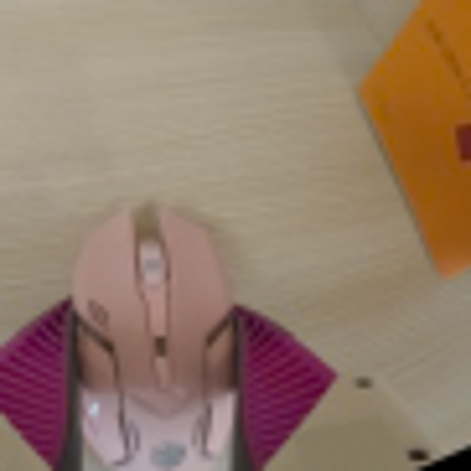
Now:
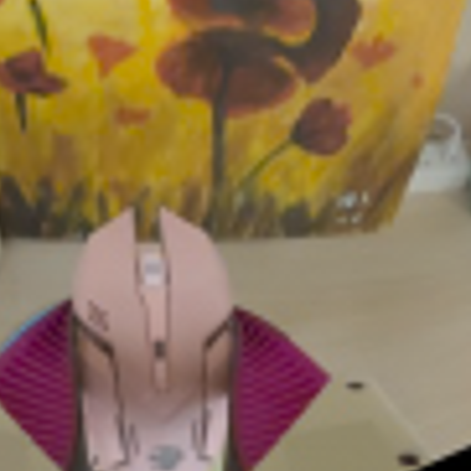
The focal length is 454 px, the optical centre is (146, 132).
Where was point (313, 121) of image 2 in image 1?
out of view
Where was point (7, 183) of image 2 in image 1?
out of view
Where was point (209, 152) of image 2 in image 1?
out of view
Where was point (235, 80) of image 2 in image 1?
out of view
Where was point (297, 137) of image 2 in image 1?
out of view
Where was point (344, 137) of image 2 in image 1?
out of view
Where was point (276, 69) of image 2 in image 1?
out of view
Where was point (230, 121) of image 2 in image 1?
out of view
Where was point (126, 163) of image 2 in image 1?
out of view
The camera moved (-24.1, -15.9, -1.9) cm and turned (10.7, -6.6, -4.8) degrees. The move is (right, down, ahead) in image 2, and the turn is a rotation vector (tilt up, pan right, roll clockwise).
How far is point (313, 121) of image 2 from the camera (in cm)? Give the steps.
Same point in image 1: out of view, so can't triangulate
Depth by eye ≈ 29.5 cm
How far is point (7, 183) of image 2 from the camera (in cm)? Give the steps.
Same point in image 1: out of view, so can't triangulate
Depth by eye ≈ 33.0 cm
